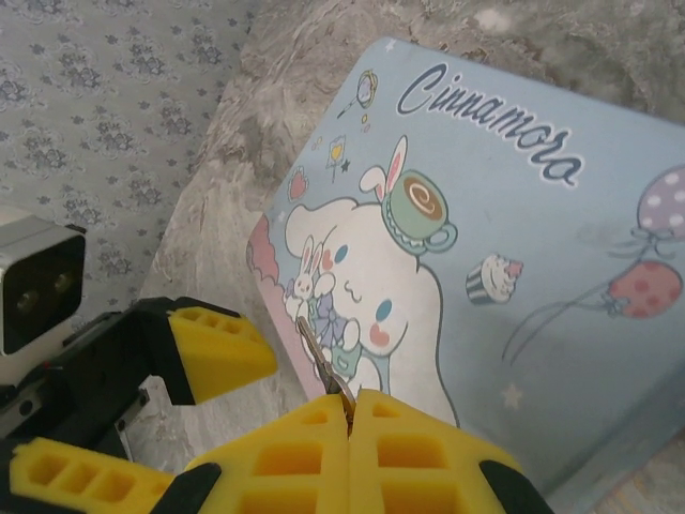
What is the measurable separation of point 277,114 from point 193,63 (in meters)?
0.270

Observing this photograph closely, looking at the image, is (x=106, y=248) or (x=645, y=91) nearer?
(x=645, y=91)

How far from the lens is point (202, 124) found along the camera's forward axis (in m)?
0.635

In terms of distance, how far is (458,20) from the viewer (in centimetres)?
26.6

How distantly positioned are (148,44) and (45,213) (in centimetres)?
26.7

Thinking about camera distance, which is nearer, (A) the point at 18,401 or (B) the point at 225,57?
(A) the point at 18,401

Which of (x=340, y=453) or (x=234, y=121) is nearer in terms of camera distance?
(x=340, y=453)

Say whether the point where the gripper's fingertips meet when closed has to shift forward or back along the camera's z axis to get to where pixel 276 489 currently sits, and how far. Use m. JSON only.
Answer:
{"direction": "back", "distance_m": 0.035}

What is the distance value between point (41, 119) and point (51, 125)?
0.041 ft

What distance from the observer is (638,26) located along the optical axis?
17.9cm

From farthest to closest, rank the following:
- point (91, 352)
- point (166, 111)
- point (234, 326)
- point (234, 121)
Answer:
point (166, 111)
point (234, 121)
point (234, 326)
point (91, 352)

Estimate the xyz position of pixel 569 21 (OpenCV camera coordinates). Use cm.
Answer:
(11.2, -11.6, 20.5)

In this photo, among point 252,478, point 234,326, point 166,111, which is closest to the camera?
point 252,478

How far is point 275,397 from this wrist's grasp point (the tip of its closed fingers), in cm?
21.0

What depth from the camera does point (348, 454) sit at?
2.61 inches

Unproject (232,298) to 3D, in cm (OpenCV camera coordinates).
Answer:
(-10.1, 3.8, 37.9)

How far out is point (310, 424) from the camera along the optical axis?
0.077 metres

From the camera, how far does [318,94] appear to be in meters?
0.376

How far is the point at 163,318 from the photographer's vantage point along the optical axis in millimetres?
209

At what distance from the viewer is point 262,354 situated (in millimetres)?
220

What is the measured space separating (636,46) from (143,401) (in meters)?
0.287

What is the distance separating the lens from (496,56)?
0.234 meters

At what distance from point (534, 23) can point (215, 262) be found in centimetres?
33.8

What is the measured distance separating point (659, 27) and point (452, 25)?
12.7 centimetres

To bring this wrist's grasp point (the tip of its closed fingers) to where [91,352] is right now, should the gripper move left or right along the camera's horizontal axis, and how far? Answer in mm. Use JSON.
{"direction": "left", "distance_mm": 114}

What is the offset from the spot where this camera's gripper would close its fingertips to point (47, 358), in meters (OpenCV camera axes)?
(-0.121, 0.006, 0.074)

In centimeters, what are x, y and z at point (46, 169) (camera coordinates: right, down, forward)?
(-38.7, -11.3, 53.7)
